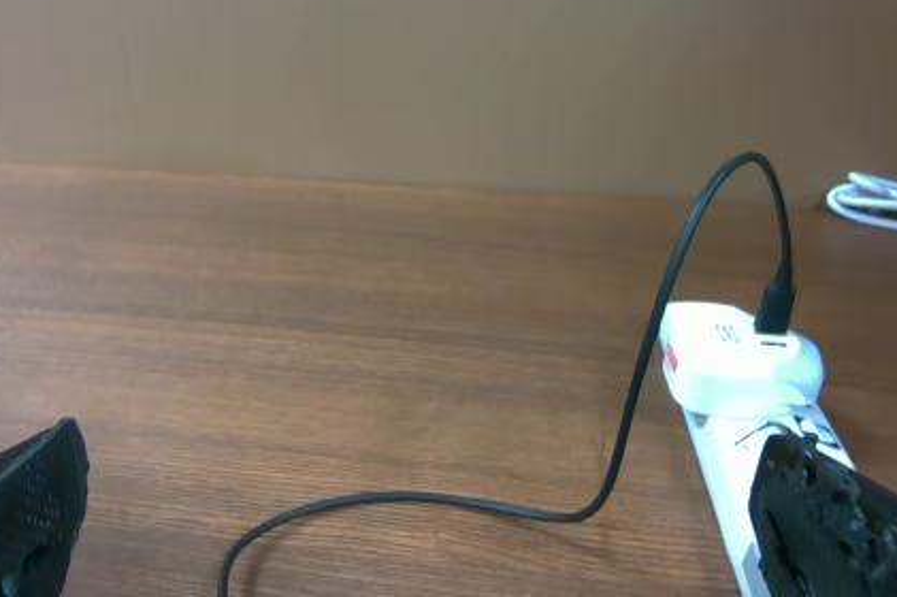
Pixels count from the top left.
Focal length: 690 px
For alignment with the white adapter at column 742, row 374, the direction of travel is right.
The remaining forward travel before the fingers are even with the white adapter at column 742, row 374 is 7.7in.
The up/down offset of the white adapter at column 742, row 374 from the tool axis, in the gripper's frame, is 5.3in down.
